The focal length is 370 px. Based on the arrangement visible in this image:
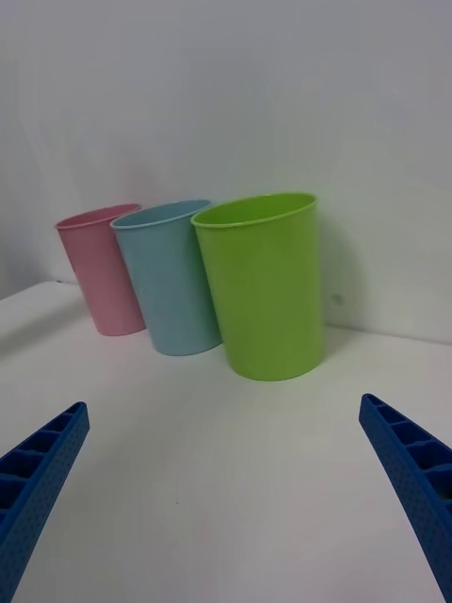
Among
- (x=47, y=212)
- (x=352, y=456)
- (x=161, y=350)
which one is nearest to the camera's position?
(x=352, y=456)

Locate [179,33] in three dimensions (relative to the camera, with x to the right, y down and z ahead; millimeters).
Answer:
(-63, -401, 540)

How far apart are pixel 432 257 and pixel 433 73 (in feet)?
0.69

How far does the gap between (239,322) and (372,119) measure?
0.976 ft

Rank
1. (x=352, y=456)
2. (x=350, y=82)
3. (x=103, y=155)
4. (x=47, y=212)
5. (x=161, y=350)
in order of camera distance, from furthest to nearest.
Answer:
(x=47, y=212), (x=103, y=155), (x=161, y=350), (x=350, y=82), (x=352, y=456)

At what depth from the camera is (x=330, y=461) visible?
0.37 meters

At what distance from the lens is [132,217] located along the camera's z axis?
62.2 cm

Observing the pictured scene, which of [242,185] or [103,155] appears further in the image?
[103,155]

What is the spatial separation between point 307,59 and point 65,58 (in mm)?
503

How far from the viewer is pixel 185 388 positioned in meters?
0.53

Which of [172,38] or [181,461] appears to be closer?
[181,461]

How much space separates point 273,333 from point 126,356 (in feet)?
0.95

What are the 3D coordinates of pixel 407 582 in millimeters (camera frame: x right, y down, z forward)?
(137, 206, 271)

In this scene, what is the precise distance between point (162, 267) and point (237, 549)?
14.20 inches

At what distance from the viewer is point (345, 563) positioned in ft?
0.94

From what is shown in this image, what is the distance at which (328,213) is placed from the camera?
0.53 meters

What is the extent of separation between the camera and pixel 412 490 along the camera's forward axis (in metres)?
0.11

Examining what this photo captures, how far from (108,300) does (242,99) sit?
40.4 cm

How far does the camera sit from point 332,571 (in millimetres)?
284

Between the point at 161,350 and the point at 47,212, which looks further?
the point at 47,212

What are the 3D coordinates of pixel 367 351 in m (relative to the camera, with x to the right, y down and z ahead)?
(0.209, 0.068, 0.532)

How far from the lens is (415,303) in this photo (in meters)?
0.51

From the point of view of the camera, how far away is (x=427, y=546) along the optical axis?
0.328 feet
